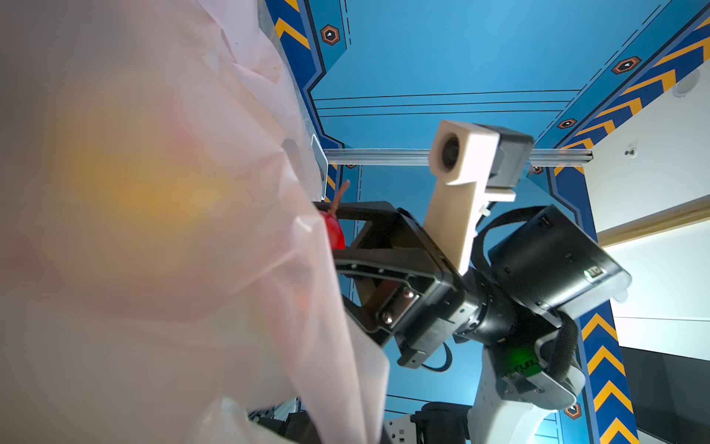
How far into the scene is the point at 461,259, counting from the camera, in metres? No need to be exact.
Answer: 0.15 m
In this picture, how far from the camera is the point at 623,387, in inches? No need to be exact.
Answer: 27 in
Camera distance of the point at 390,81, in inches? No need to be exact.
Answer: 27 in
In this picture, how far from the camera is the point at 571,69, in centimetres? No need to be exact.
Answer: 59 cm
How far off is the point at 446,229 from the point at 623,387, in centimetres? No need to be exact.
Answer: 97 cm
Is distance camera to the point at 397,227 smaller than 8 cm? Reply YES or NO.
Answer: NO
